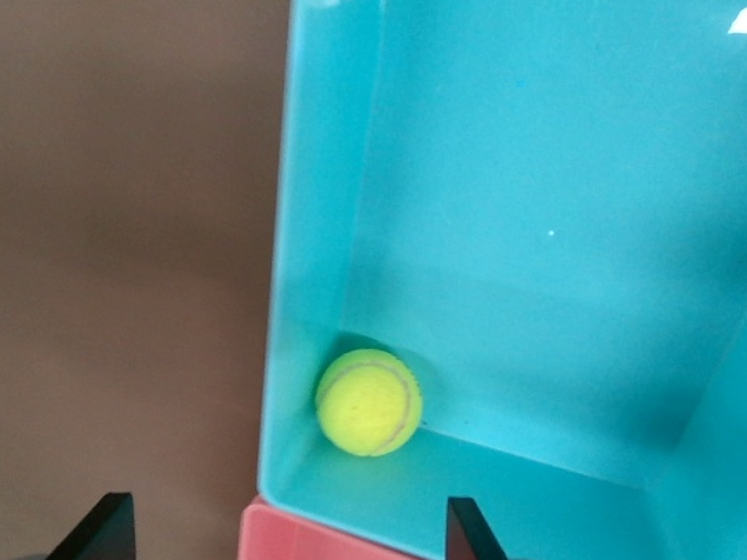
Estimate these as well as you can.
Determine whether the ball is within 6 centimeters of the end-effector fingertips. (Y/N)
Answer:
N.
